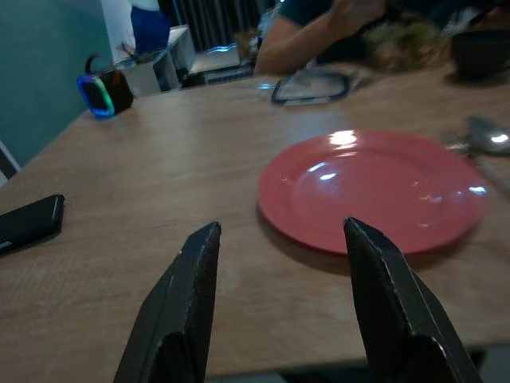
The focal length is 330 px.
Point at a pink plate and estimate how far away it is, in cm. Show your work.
Pixel: (395, 181)
Edge pixels: (258, 192), (485, 192)
Apparent span = 485 - 258 = 227 px
Real span: about 20.0 cm
Depth = focal length * real span / apparent span = 330 * 20.0 / 227 = 29.1 cm
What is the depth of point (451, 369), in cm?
5.9
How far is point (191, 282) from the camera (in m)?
0.077
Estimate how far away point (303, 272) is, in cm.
26.2
